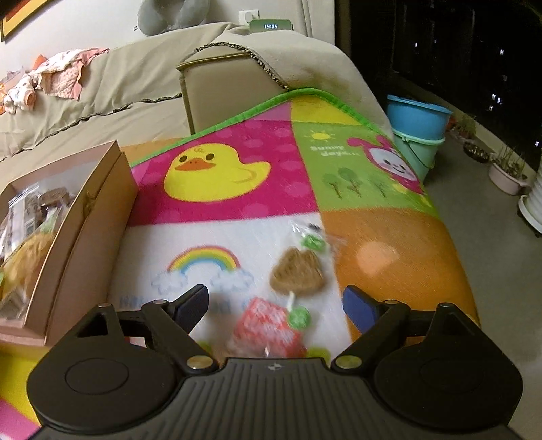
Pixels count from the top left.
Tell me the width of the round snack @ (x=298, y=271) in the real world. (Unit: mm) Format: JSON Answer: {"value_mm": 34}
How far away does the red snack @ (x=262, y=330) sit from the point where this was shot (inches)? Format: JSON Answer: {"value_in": 5.7}
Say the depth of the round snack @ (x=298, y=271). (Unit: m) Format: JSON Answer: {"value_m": 0.169}
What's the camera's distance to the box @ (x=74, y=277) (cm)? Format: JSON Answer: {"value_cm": 12.2}
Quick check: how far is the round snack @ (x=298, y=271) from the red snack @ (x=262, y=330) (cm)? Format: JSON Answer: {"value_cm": 4.7}
